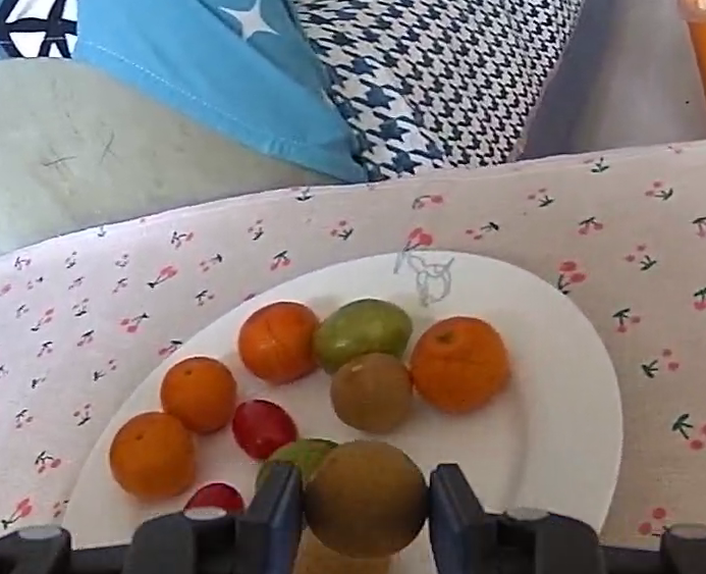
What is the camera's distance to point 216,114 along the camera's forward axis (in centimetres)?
38.5

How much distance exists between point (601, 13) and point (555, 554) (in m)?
1.18

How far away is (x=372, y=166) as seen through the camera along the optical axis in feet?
1.48

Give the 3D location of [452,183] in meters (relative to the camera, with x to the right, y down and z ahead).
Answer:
(0.048, -0.051, 0.365)

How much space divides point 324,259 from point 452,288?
0.303 feet

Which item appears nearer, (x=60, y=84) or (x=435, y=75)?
(x=60, y=84)

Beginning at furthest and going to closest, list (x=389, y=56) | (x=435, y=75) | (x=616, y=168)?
(x=435, y=75), (x=389, y=56), (x=616, y=168)

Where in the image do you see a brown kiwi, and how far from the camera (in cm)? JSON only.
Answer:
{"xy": [368, 484], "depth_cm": 13.4}

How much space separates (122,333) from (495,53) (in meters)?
0.44

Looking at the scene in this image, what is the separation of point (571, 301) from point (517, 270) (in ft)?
0.08

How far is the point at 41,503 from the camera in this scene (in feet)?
1.00

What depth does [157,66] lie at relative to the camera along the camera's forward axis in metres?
0.37

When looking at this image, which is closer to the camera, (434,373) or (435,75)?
(434,373)

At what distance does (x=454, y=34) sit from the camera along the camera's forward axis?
591mm

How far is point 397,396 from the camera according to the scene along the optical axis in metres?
0.24

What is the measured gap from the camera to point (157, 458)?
10.23 inches

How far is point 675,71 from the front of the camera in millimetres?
1021

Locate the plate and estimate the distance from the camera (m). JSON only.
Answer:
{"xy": [575, 390], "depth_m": 0.225}

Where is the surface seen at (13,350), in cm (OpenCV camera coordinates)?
(-20.0, 3.7, 41.5)
